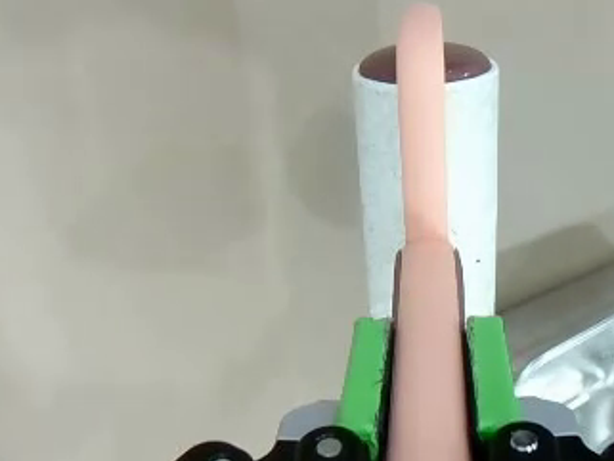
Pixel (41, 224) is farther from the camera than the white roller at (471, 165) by 6 cm.
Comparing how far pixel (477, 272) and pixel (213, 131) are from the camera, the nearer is pixel (477, 272).
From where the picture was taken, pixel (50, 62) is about 22 cm away.
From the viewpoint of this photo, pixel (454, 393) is 13 cm away.
